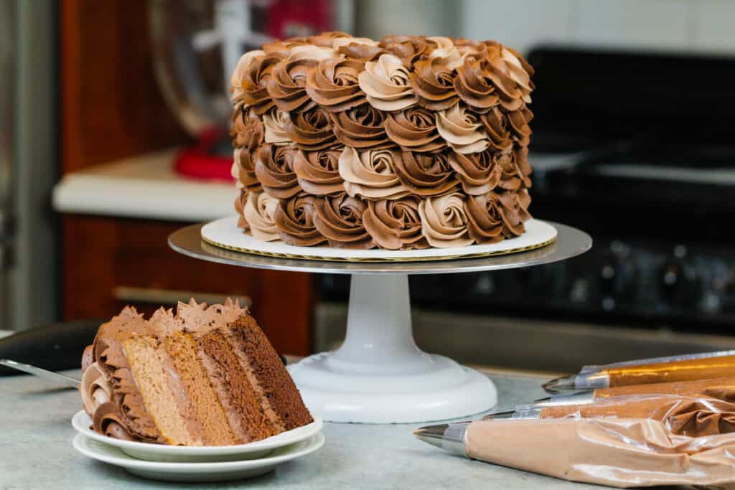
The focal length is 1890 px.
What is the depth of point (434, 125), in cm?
134.6
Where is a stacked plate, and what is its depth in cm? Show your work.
Position in the image: (197, 455)
Edges: (73, 445), (320, 447)
Span in the image = √((320 - 73)² + (447 - 445)²) = 247 px
Actual span ≈ 15.6 cm
Distance from the camera = focal length · actual span / span in the image = 1890 · 15.6 / 247 = 119.4 cm
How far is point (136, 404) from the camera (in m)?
1.198
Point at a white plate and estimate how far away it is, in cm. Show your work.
Position in the image: (251, 245)
Edges: (202, 236), (551, 242)
Span in the image = √((551 - 202)² + (242 - 236)²) = 349 px
Actual span ≈ 25.1 cm
Distance from the camera = focal length · actual span / span in the image = 1890 · 25.1 / 349 = 135.9 cm
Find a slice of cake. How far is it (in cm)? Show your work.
Position in the image: (188, 377)
Edges: (82, 369), (296, 389)
Span in the image = √((296 - 82)² + (389 - 369)²) = 215 px
Actual span ≈ 13.8 cm
Distance from the camera = focal length · actual span / span in the image = 1890 · 13.8 / 215 = 121.3 cm
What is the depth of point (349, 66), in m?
1.351
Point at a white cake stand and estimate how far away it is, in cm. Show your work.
Position in the image: (386, 336)
Edges: (171, 247), (586, 250)
Span in the image = √((586 - 171)² + (250 - 247)²) = 415 px
Actual span ≈ 30.4 cm
Distance from the camera = focal length · actual span / span in the image = 1890 · 30.4 / 415 = 138.4 cm
